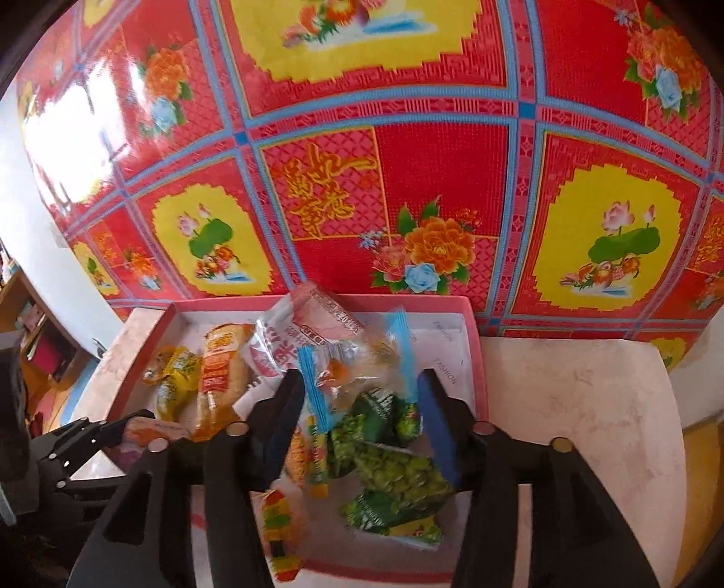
Is the point at x=271, y=160 nearer the camera than the point at x=478, y=137 is? (Y/N)
Answer:
N
Is the point at x=564, y=405 nearer the camera than the point at x=496, y=152 is? (Y/N)
Answer:
N
Is the point at x=228, y=191 nearer the camera than the point at x=483, y=188 is? (Y/N)
Answer:
N
How far away from the viewer does the point at x=312, y=203 sit?
Answer:
6.0 inches
What is the distance between the point at x=496, y=152 and the point at x=564, y=405, measured point to point?
Answer:
6.2 inches
Work out how far the point at x=271, y=160 is from the point at x=228, y=191.
Answer:
1.6 inches
